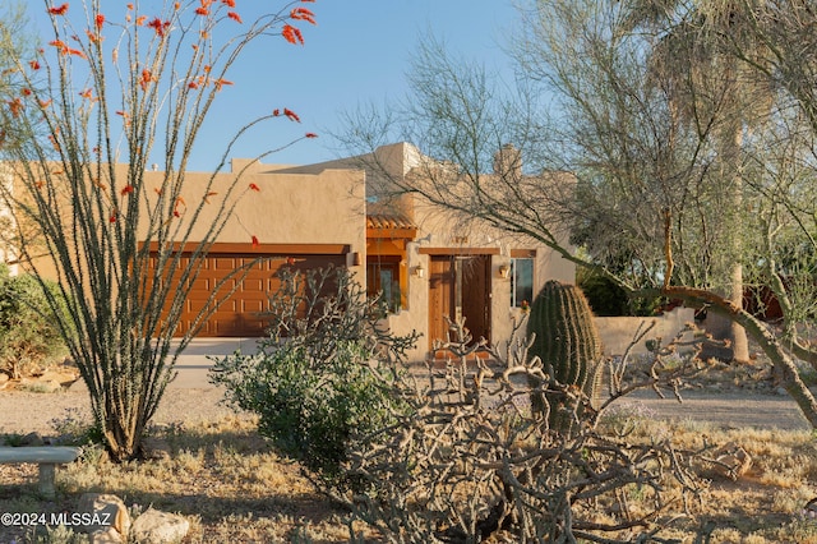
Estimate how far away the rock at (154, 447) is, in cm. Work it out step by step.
Endpoints: (142, 449), (170, 449)
True span ≈ 25.0 cm
Apparent span = 170 − 142 = 28 px
Focal length ≈ 710 px
Distance = focal length × true span / apparent span = 710 × 25.0 / 28 = 633.9 cm
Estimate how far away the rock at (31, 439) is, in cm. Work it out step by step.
Endpoints: (19, 440), (44, 440)
True span ≈ 22.2 cm
Apparent span = 44 − 19 = 25 px
Distance = focal length × true span / apparent span = 710 × 22.2 / 25 = 630.5 cm
